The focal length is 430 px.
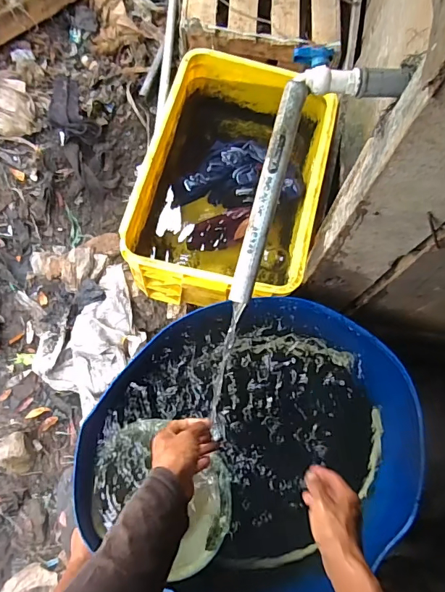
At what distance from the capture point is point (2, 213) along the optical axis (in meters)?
1.124

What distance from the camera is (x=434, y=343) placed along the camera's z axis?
111.4cm

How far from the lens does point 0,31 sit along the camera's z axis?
1116mm

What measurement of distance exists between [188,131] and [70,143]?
1.055 ft

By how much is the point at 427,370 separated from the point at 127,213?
2.839 feet

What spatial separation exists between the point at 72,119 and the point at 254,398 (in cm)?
88.7

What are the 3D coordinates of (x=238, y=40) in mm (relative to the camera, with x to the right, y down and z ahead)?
(43, -674, 1140)

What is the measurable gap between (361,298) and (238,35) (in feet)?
2.532

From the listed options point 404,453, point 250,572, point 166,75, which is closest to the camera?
point 250,572

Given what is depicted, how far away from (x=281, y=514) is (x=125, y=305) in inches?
24.49

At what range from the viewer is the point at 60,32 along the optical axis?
4.069 ft

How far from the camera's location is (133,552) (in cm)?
41.8

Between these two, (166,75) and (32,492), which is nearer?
(32,492)

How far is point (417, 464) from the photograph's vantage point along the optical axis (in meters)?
0.761

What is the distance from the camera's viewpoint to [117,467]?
0.770 m

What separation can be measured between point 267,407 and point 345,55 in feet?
3.223

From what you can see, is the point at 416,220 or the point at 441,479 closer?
the point at 416,220

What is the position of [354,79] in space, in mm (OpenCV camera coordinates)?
(144, -238, 474)

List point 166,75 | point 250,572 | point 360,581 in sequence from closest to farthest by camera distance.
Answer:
point 360,581 → point 250,572 → point 166,75

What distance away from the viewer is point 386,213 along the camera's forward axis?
566 mm

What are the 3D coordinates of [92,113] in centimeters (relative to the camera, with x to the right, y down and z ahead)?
(-35.7, -50.0, 118.4)

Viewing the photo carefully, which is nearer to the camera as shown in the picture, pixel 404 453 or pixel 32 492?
pixel 404 453

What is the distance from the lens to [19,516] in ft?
3.511
